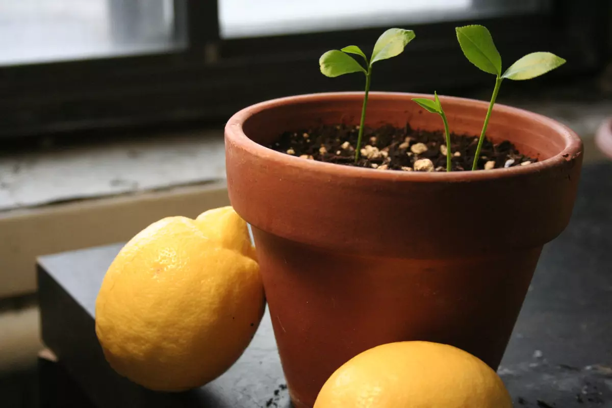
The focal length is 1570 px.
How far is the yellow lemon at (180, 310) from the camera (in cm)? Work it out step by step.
Endpoints: (179, 216), (179, 391)
True span ~ 6.7 cm
Span in pixels = 391 - 216 = 175 px
Distance = focal length * true span / span in pixels = 1570 * 6.7 / 175 = 60.1 cm
